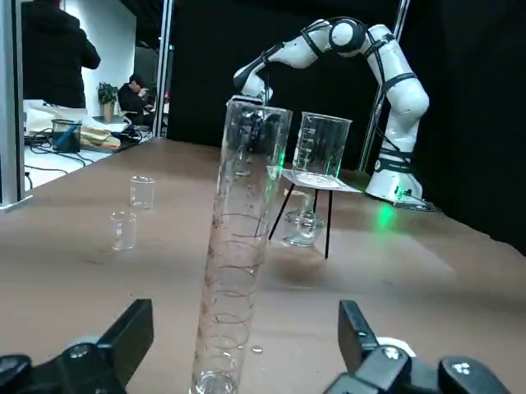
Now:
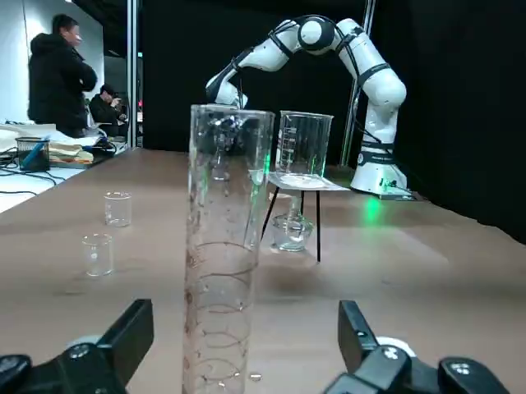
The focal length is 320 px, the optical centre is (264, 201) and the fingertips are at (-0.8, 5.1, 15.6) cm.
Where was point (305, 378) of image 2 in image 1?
[302, 357]
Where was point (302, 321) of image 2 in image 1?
[305, 309]
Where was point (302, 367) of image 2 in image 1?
[301, 348]
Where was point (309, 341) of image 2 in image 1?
[310, 327]
